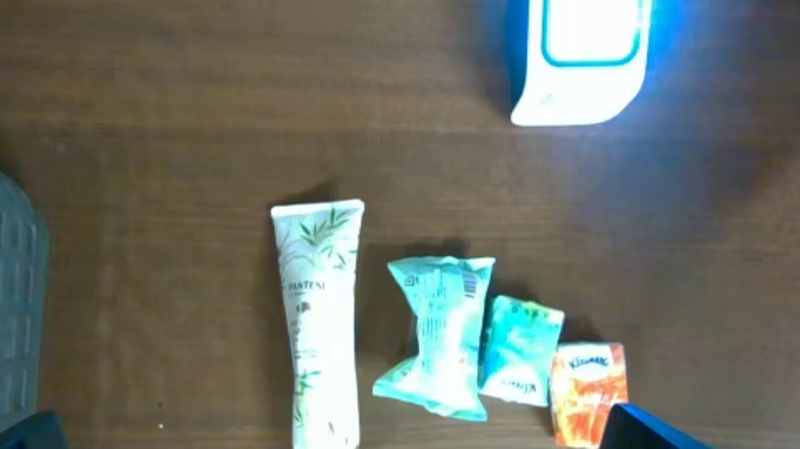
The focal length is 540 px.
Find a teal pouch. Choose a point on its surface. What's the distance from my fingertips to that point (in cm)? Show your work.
Where the fingertips would meet: at (334, 438), depth ≈ 9.5 cm
Teal pouch: at (431, 381), depth ≈ 38.4 cm
Ahead = object depth - fingertip depth = 38.4 - 9.5 = 28.9 cm
Right of the fingertips ≈ 6.6 cm
Down from the fingertips ≈ 6.2 cm
Straight-line distance = √(ahead² + right² + down²) = √(28.9² + 6.6² + 6.2²) = 30.3 cm
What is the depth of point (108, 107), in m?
0.45
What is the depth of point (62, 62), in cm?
45.7
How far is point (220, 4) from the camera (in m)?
0.47
